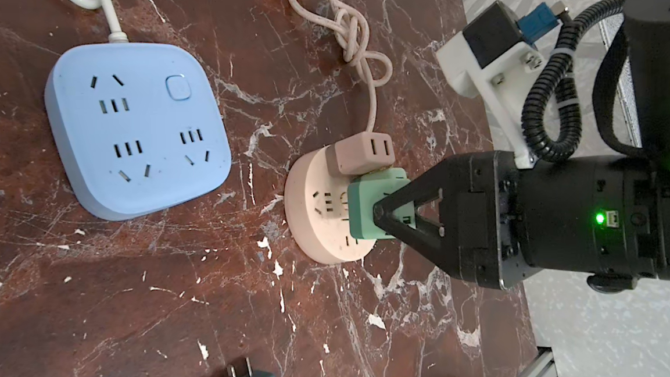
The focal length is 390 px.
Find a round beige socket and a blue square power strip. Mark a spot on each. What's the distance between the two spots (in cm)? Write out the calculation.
Round beige socket: at (314, 188), depth ≈ 33.3 cm
Blue square power strip: at (136, 123), depth ≈ 23.8 cm
Offset in the image plane ≈ 11.5 cm
Depth offset = 33.3 − 23.8 = 9.5 cm
Straight-line distance = √(offset in the image plane² + depth offset²) = √(11.5² + 9.5²) = 14.9 cm
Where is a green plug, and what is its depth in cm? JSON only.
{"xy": [380, 183], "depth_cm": 31.0}
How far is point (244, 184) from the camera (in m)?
0.32
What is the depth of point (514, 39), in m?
0.22
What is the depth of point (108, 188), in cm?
22.1
